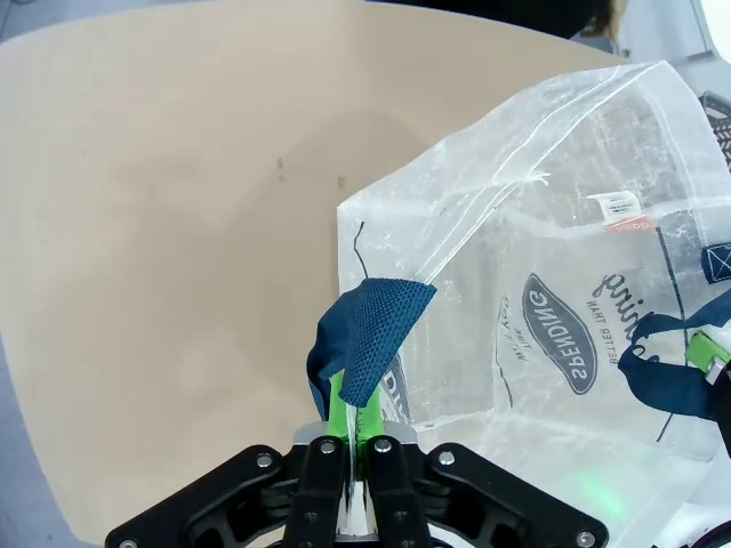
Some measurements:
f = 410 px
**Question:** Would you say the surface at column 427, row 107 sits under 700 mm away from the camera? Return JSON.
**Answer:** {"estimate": true}

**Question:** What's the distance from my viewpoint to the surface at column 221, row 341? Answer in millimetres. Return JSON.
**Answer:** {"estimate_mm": 378}

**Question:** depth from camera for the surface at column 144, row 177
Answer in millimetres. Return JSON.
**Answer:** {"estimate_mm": 346}

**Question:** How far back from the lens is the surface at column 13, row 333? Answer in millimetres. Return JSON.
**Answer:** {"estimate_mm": 323}

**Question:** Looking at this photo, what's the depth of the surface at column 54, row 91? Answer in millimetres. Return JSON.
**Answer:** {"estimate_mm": 309}

